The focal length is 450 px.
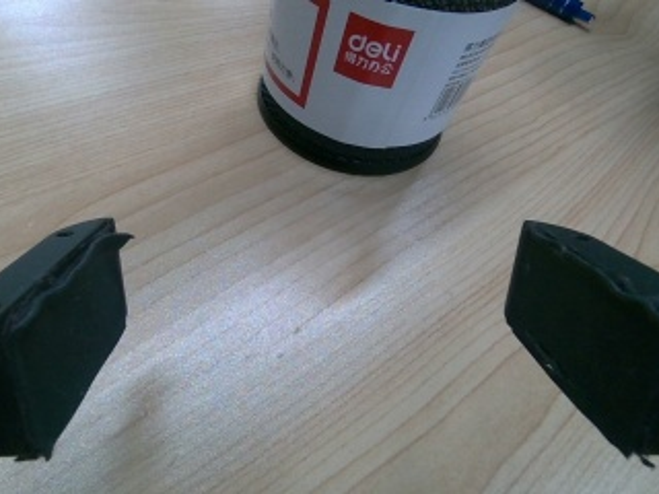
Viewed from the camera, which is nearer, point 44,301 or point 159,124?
point 44,301

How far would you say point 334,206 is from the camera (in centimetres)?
16.9

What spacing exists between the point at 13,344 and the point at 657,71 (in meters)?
0.349

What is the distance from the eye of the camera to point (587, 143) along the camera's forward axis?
22.7 centimetres

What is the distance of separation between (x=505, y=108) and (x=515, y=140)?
0.076 ft

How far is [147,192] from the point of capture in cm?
15.4

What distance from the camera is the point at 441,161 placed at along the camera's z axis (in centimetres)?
19.6

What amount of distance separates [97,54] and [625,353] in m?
0.211

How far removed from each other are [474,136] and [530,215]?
0.045 metres

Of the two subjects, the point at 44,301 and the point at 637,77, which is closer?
the point at 44,301

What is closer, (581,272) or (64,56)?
(581,272)

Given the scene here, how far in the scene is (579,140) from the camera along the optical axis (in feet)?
0.743

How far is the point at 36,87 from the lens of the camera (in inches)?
6.62

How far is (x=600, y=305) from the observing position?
7.6cm

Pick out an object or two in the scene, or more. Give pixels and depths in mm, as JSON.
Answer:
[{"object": "cup", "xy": [367, 83], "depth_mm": 147}]

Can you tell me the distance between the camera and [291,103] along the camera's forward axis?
0.546 ft

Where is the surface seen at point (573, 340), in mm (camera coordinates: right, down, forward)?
(43, 16, 82)

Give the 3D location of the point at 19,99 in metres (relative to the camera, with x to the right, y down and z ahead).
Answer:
(-0.121, -0.058, 0.163)
